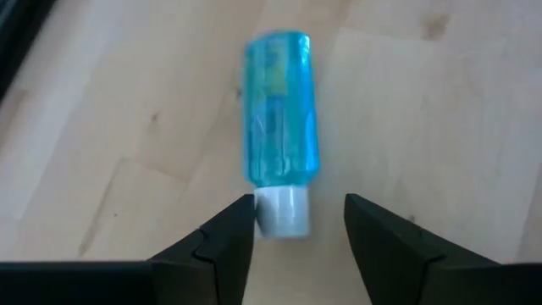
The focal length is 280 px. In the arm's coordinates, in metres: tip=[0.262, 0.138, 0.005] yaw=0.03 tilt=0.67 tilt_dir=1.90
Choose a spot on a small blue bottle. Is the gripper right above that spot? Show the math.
Small blue bottle: at (279, 119)
Going straight down, the gripper lands at: (298, 203)
Error right in the image ≈ -0.005 m
Error up in the image ≈ 0.032 m
Image right, in the arm's axes = (cos(yaw), sin(yaw)) = (cos(0.03), sin(0.03)) = (1.000, 0.030)
Image up, in the arm's axes = (-sin(yaw), cos(yaw)) = (-0.030, 1.000)
Move = error right · image right + error up · image up = -0.005 · (1.000, 0.030) + 0.032 · (-0.030, 1.000) = (-0.006, 0.032) m
Target = tip + move = (0.262, 0.138) + (-0.006, 0.032) = (0.256, 0.170) m
Length of the move = √((-0.006)² + 0.032²) = 0.033 m
Lined up (within 0.02 m)? 0.033 ≥ 0.02, so no
